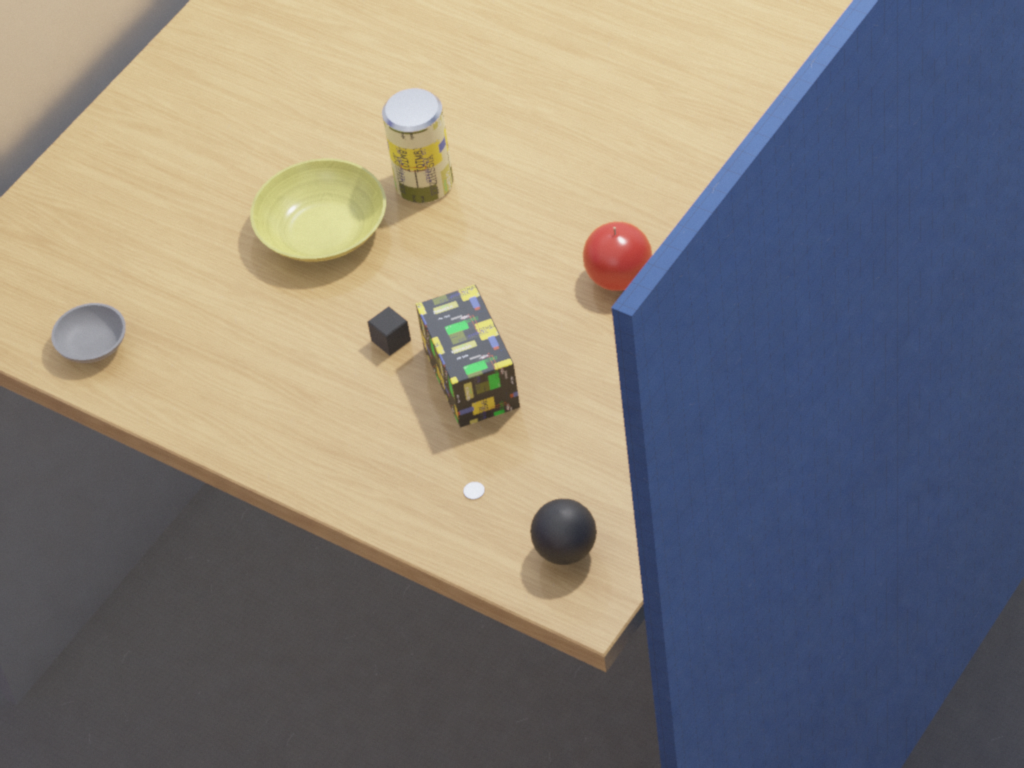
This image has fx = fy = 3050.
Q: depth of the ball at column 563, row 531
[a] 1.3m
[b] 2.0m
[c] 4.6m
[d] 3.0m
A: [d]
Q: Give me the depth of point column 468, row 381.
[a] 1.7m
[b] 3.1m
A: [b]
Q: Between point column 74, row 435 and point column 102, row 334, which is further from where the shot was taken?
[a] point column 74, row 435
[b] point column 102, row 334
A: [a]
Q: What is the distance between the camera and the bowl at column 89, row 332?
[a] 7.2m
[b] 1.5m
[c] 0.7m
[d] 3.3m
A: [d]
Q: Which has the larger distance to the camera, the coin at column 474, row 490 or point column 836, row 65?
[a] the coin at column 474, row 490
[b] point column 836, row 65
A: [a]
Q: Depth of the box at column 468, row 355 from the viewer?
[a] 3.2m
[b] 9.9m
[c] 17.6m
[d] 5.6m
A: [a]
